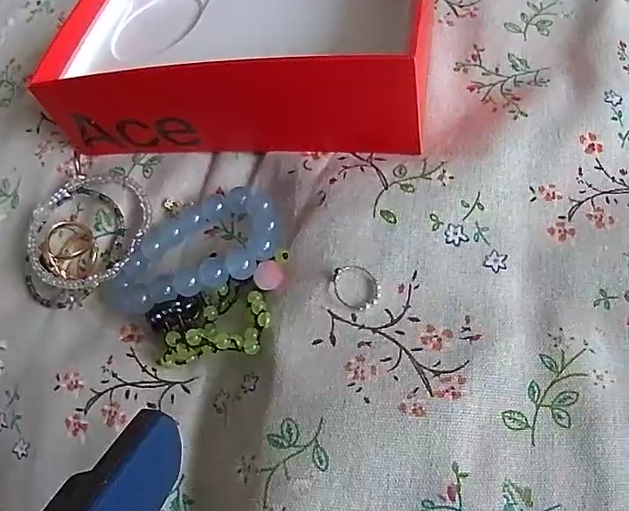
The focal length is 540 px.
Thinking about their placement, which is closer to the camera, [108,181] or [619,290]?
[619,290]

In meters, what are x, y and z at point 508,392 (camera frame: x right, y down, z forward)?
(0.065, 0.047, 0.169)

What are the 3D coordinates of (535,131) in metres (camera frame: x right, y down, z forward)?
(0.094, -0.054, 0.212)

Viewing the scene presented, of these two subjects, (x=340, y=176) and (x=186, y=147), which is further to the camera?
(x=186, y=147)

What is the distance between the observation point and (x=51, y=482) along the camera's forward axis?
0.185m

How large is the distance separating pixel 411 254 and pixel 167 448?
0.125m

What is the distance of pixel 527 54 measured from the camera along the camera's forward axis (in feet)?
0.793

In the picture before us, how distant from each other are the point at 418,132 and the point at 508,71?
72 millimetres

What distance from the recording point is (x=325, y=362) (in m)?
0.185

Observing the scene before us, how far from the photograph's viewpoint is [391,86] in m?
0.188

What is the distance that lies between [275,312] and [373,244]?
1.79 inches

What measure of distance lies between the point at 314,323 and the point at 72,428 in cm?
10.9

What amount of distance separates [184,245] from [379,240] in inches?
3.36

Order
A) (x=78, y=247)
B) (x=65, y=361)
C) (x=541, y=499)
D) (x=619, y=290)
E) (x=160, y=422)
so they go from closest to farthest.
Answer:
(x=160, y=422), (x=541, y=499), (x=619, y=290), (x=65, y=361), (x=78, y=247)

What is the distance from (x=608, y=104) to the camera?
212 mm

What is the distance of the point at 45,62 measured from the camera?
8.93 inches

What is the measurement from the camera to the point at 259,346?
0.197 metres

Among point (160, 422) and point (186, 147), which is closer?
point (160, 422)

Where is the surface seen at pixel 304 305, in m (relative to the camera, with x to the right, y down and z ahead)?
(-0.004, 0.018, 0.200)

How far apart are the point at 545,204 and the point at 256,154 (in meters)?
0.130

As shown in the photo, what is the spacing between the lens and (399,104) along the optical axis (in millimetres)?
196

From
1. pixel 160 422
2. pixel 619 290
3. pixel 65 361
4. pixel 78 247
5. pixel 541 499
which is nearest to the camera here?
pixel 160 422

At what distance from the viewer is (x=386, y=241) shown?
8.06 inches
